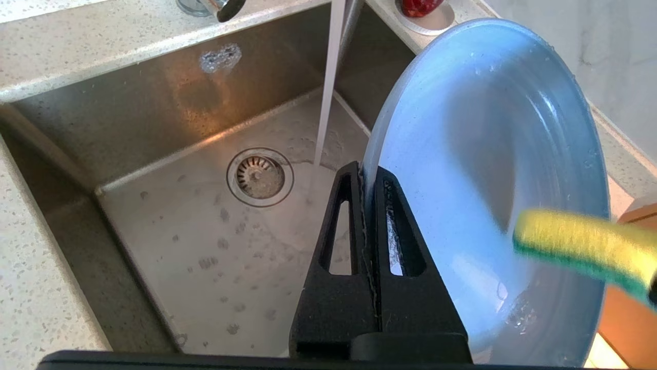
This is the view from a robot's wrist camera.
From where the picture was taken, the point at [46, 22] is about 365 mm away.
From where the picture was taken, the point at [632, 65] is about 372 mm away.
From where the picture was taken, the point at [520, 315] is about 192 mm away.
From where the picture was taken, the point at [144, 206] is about 494 mm away.
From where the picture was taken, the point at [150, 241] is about 476 mm away.
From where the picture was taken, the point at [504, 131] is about 196 mm away.
